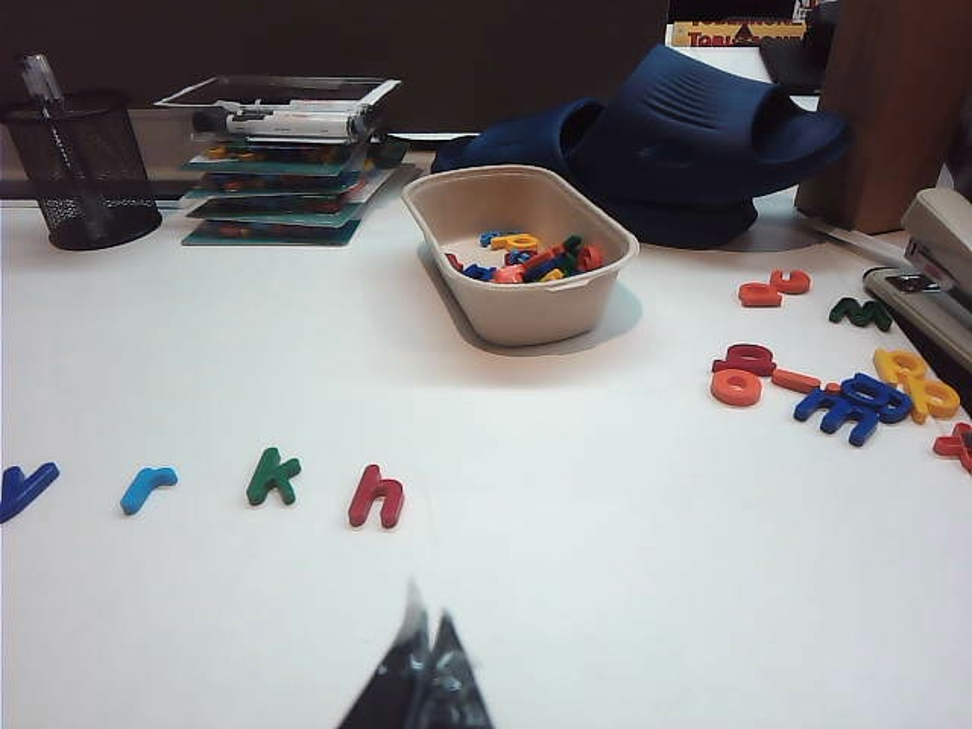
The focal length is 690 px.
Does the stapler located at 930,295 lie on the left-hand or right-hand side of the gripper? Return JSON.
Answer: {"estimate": "right"}
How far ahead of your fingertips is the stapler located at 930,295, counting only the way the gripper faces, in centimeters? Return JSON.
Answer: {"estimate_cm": 30.8}
